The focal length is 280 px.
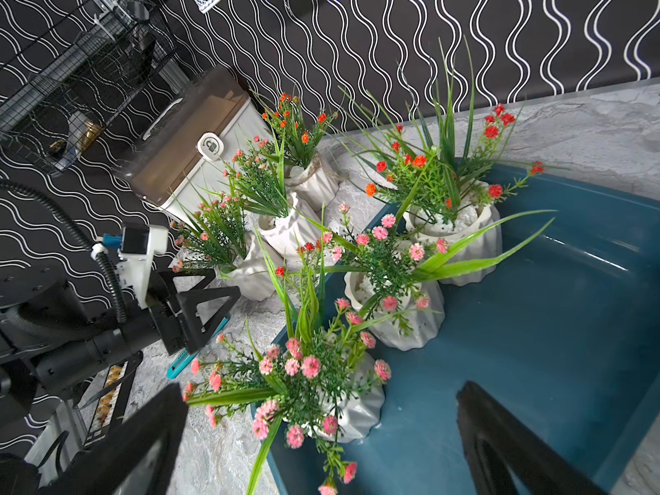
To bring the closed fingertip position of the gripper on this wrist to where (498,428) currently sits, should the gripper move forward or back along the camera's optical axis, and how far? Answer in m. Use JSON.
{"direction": "back", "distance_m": 0.018}

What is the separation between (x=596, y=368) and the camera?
0.23m

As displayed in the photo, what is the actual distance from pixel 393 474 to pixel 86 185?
31.70 inches

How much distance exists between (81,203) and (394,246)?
29.99 inches

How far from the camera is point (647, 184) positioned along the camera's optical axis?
0.28 m

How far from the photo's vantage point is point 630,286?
0.24 metres

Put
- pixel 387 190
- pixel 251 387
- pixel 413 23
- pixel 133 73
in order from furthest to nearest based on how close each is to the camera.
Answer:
pixel 133 73 → pixel 413 23 → pixel 387 190 → pixel 251 387

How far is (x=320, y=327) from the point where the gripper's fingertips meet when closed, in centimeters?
12.1

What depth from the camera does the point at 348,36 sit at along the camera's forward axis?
19.07 inches

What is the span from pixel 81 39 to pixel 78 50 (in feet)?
0.07

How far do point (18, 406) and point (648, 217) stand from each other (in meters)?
0.57

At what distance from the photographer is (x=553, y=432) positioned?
223 mm

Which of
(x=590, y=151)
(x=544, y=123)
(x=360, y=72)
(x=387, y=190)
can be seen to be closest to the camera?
(x=387, y=190)

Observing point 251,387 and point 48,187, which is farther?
point 48,187

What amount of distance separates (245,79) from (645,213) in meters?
0.74

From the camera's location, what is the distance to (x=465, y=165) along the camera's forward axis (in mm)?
261

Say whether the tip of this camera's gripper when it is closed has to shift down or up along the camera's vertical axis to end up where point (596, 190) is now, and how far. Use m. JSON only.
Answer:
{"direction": "up", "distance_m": 0.093}

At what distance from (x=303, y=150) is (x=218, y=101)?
12.13 inches

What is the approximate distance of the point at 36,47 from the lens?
1.817 ft

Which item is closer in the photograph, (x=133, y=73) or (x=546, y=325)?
(x=546, y=325)

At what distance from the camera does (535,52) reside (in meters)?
0.38

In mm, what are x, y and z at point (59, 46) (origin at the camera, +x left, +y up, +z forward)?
(581, 401, 576)

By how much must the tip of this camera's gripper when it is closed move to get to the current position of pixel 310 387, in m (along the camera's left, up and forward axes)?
(0.013, -0.041, 0.097)

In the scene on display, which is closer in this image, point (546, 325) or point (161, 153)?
point (546, 325)

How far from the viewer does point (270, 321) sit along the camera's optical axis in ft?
1.44

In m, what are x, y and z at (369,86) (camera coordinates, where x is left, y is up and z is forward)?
(-0.076, 0.293, 0.536)

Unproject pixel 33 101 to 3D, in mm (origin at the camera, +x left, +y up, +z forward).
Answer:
(614, 282, 557)
